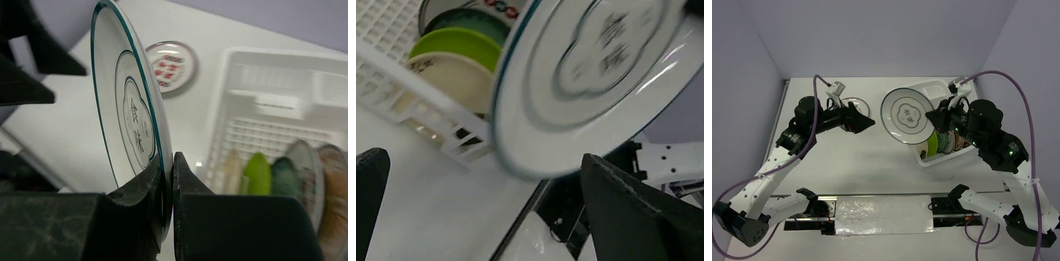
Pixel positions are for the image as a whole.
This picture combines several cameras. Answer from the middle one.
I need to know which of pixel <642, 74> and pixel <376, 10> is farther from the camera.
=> pixel <376, 10>
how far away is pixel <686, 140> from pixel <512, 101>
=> 759 mm
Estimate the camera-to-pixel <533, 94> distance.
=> 198 mm
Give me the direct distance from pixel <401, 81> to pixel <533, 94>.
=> 205 mm
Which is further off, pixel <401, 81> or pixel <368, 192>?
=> pixel <401, 81>
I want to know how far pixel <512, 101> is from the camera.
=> 185 mm
